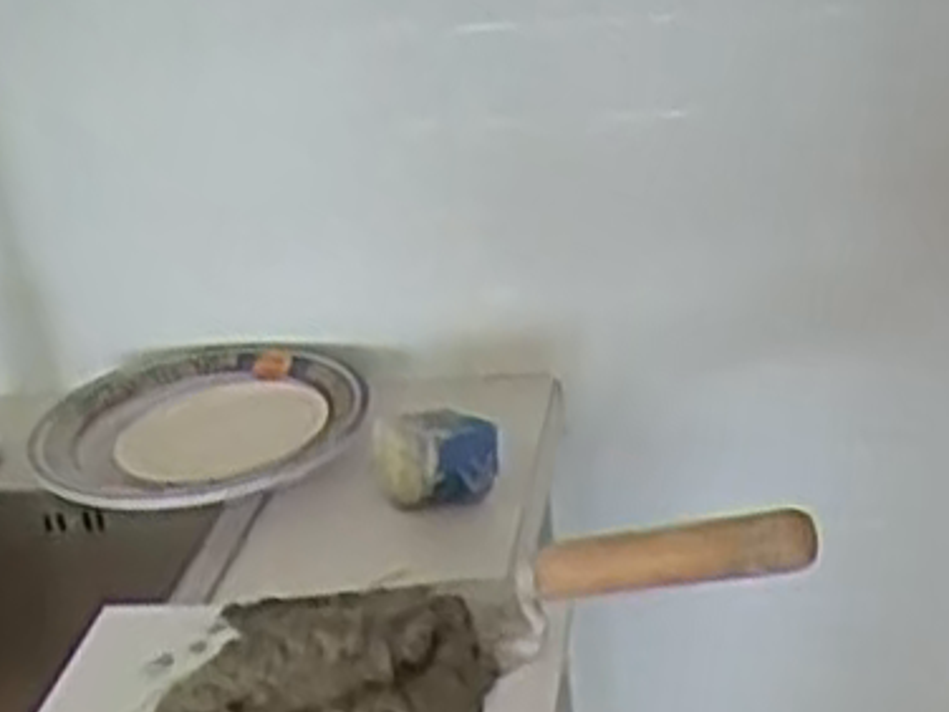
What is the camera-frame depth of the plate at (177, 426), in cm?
119.3
